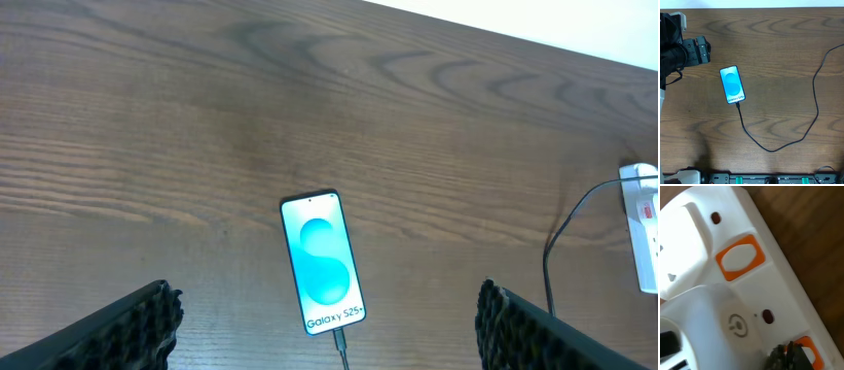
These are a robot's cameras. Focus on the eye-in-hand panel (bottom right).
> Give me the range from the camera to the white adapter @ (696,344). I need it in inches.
3.1
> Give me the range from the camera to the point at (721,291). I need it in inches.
3.6
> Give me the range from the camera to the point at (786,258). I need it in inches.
4.9
